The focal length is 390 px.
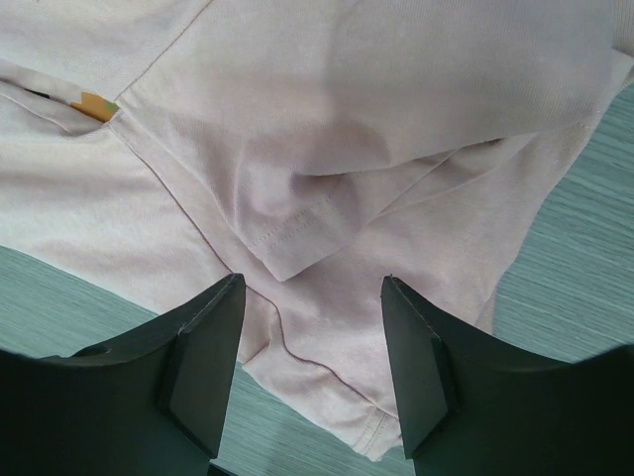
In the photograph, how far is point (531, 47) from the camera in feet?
0.466

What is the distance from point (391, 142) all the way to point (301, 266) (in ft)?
0.243

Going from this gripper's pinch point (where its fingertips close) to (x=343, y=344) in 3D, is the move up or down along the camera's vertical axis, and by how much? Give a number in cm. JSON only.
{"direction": "down", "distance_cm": 3.9}

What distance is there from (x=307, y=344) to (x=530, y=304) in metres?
0.116

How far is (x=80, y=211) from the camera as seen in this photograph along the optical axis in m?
0.224

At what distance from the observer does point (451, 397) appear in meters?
0.073

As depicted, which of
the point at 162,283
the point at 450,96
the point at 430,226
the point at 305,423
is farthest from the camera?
the point at 305,423

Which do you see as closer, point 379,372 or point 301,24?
point 301,24

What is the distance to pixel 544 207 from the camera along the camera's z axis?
0.580ft

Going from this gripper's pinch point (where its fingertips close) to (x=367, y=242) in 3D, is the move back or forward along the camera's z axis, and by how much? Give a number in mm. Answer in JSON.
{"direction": "forward", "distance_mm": 45}

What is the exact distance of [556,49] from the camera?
0.141 metres

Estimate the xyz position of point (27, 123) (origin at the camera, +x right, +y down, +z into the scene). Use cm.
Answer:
(-15.7, -6.1, 20.7)

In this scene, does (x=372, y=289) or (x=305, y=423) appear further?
(x=305, y=423)

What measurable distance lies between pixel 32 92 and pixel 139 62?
0.250ft

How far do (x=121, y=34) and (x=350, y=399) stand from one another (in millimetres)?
214

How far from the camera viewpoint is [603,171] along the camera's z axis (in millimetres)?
166

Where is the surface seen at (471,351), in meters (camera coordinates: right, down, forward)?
(0.030, 0.023, 0.076)

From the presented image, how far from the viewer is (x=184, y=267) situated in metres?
0.224

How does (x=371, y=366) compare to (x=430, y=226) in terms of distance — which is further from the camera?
(x=371, y=366)

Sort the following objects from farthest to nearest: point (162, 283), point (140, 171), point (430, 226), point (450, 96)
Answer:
point (162, 283), point (140, 171), point (430, 226), point (450, 96)

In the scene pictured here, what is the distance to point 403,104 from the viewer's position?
16.2 centimetres

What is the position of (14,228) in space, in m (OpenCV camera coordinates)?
(-0.192, -0.006, 0.242)

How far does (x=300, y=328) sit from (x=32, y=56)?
0.195 metres

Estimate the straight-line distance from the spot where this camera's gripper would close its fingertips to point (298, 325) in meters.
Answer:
0.065

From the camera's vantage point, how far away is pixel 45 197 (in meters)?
0.223

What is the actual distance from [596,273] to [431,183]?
91 millimetres

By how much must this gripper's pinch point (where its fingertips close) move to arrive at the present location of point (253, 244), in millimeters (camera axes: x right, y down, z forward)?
(-30, -14, 46)
